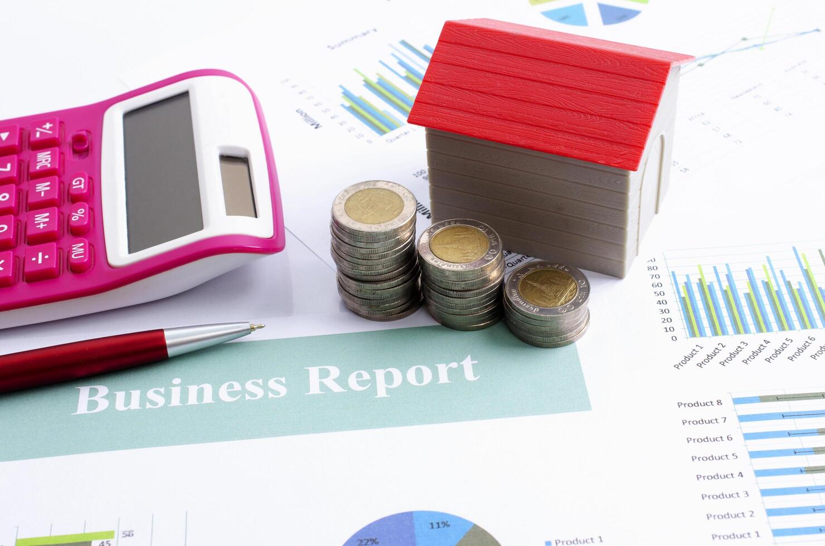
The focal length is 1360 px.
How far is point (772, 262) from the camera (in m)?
0.442
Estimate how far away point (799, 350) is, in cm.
41.6
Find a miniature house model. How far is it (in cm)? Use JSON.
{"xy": [549, 137], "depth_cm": 41.2}
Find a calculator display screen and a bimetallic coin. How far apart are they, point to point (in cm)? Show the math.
Calculator display screen: pixel (161, 173), depth ≈ 44.4 cm
Bimetallic coin: pixel (546, 289), depth ≈ 42.3 cm
Gap across the image ≈ 13.0 cm
Depth gap = 44.4 − 42.3 = 2.1 cm
Distance = √(gap across the image² + depth gap²) = √(13.0² + 2.1²) = 13.2 cm
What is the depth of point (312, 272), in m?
0.451
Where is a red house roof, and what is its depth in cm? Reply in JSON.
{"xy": [544, 91], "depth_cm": 41.9}
